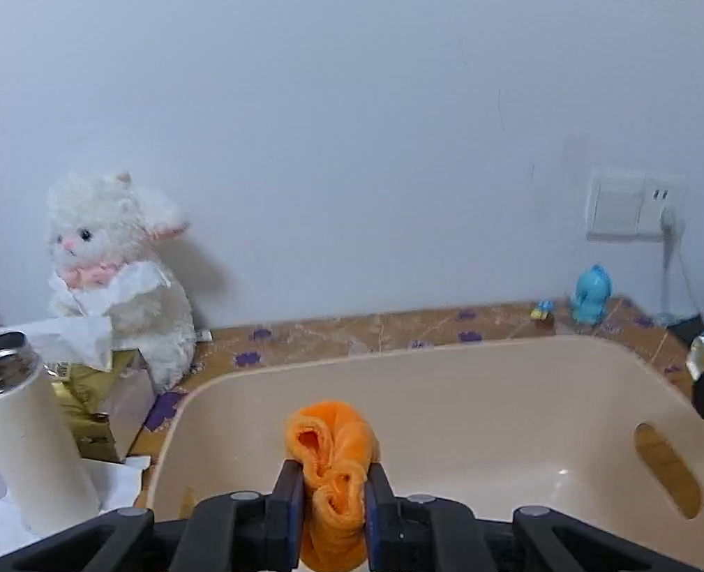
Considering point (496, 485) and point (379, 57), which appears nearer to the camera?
point (496, 485)

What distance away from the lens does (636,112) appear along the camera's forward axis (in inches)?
23.06

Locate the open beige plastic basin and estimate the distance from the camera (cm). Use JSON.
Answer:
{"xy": [613, 382], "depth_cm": 32.4}

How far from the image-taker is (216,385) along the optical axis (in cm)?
30.4

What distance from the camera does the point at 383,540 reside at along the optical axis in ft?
0.311

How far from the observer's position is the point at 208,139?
540 millimetres

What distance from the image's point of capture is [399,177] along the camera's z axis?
58.7 centimetres

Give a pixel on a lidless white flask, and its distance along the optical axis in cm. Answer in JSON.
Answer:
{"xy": [27, 431], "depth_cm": 28.2}

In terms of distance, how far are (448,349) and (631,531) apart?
0.184 meters

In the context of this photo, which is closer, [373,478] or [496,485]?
[373,478]

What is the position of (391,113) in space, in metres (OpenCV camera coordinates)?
(0.043, -0.192, 0.557)

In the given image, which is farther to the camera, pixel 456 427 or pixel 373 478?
pixel 456 427

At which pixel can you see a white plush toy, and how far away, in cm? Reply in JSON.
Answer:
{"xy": [125, 271], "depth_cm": 46.6}

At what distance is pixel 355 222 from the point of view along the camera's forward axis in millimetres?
600

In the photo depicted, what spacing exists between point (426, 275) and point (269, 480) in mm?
365

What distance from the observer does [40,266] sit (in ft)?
1.839

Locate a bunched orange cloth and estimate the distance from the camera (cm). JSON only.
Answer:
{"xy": [334, 452], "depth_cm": 14.0}

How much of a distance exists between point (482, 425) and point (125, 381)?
0.306 metres

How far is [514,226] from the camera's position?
62.8 centimetres

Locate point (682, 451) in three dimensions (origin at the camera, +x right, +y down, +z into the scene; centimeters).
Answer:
(20.0, 9.2, 25.5)

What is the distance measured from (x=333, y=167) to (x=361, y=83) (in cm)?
10.0
